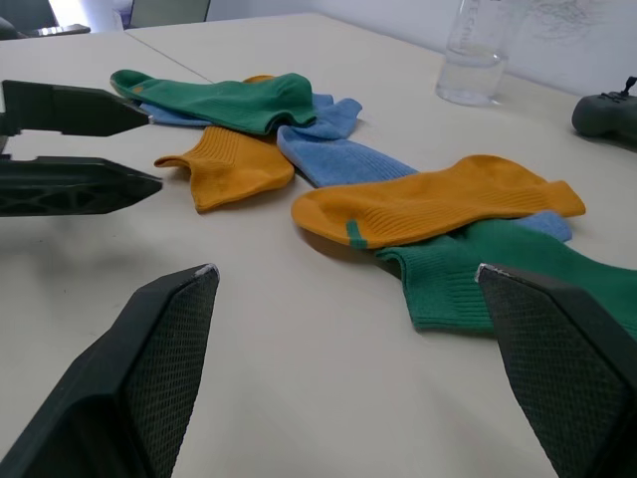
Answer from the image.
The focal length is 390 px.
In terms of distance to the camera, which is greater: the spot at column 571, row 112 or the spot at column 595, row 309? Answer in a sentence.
I think the spot at column 571, row 112.
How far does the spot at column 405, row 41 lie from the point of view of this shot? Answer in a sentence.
Its depth is about 682 mm.
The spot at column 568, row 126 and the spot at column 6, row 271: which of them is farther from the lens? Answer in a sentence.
The spot at column 568, row 126 is further.
